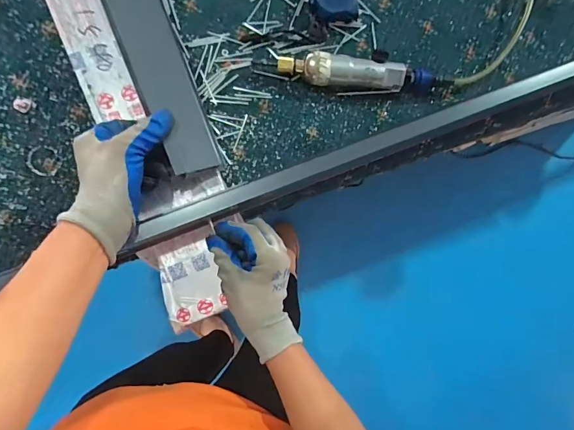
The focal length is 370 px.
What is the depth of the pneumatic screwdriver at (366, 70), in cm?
52.3
